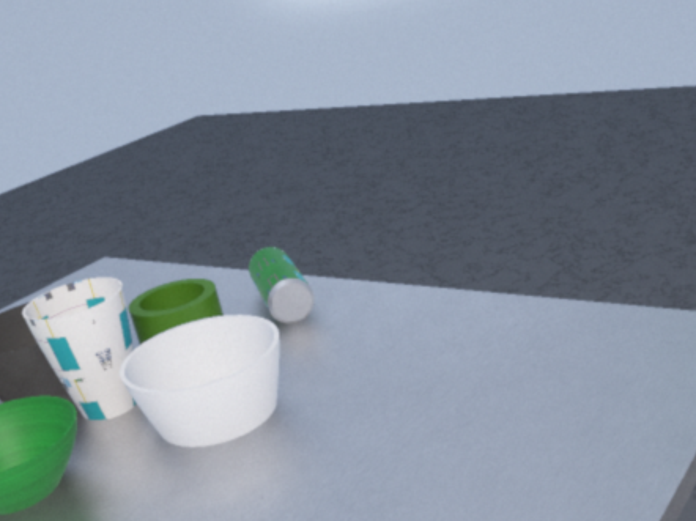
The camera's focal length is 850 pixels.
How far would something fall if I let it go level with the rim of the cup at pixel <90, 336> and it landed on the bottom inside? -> Roughly 11 cm.
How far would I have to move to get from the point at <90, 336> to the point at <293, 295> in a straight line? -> Roughly 24 cm.
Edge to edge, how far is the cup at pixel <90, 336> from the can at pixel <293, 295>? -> Roughly 16 cm.
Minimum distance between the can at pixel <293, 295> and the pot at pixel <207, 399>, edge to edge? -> Roughly 11 cm.
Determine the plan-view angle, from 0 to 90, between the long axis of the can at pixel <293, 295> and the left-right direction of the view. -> Roughly 74 degrees.
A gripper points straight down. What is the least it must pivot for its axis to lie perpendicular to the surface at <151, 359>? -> Roughly 77 degrees.
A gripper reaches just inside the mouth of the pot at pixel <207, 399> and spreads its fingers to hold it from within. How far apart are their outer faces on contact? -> Roughly 14 cm.
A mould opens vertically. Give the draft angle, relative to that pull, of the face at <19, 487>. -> Roughly 28 degrees.
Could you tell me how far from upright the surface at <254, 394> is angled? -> Roughly 15 degrees.
